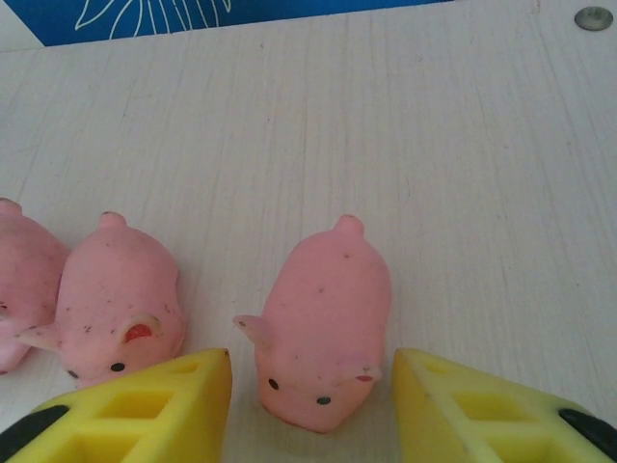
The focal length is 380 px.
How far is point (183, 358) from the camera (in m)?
0.084
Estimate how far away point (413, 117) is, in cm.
13.3
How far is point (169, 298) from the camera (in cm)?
9.9
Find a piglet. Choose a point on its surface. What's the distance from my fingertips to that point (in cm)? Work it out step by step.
Where the fingertips would meet: pixel (312, 367), depth ≈ 9.4 cm
Piglet: pixel (318, 335), depth ≈ 8.0 cm
Ahead = object depth − fingertip depth = 8.0 − 9.4 = -1.4 cm
Right of the fingertips ≈ 0.1 cm
Down from the fingertips ≈ -1.2 cm
Straight-line distance = √(ahead² + right² + down²) = √((-1.4)² + 0.1² + (-1.2)²) = 1.8 cm
